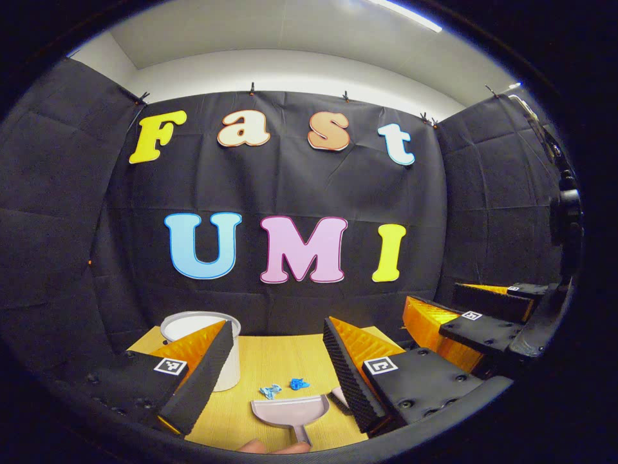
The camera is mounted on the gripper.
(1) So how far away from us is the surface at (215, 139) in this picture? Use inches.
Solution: 28.5 inches
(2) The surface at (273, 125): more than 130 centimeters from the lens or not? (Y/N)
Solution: N
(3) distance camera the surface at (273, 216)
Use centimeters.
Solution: 80.9 centimeters
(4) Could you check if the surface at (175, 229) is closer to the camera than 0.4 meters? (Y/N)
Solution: N
